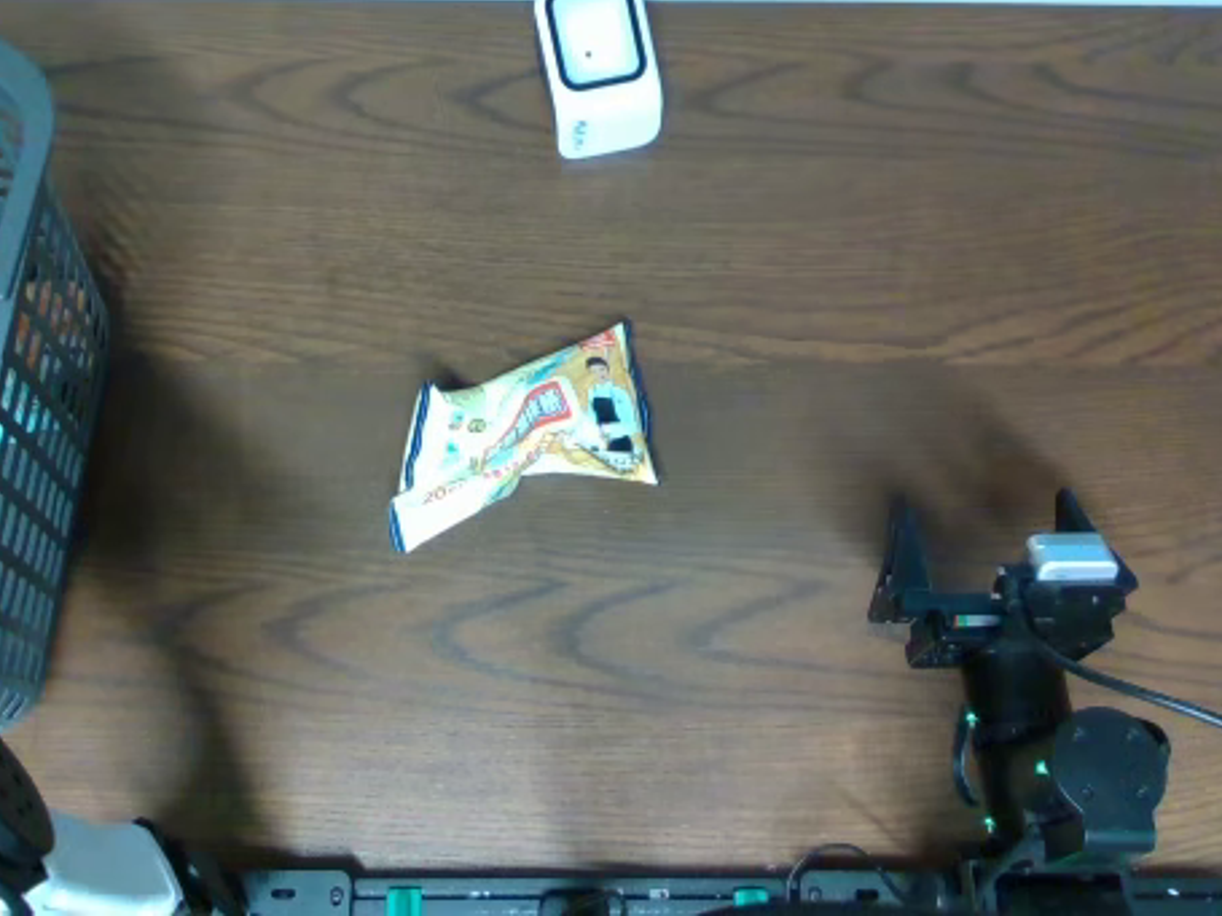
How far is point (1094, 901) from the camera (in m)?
0.637
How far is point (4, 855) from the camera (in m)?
0.458
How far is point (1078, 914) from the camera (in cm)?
63.1
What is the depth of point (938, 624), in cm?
69.5
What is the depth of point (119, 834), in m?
0.670
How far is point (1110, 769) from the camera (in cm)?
59.4
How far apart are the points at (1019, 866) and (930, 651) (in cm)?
12.6
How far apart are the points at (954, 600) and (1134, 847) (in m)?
0.161
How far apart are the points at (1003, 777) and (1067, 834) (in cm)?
7.0
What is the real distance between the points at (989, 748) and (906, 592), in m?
0.096
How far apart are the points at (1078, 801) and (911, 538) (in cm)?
18.5
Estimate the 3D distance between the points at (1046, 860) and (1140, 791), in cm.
6.4
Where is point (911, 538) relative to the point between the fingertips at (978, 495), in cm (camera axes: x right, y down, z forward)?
-5.3, 2.4, -3.4
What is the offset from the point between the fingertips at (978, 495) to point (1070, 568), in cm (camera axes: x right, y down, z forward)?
5.4, 4.4, -0.6
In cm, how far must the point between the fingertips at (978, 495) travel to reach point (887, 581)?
7.9
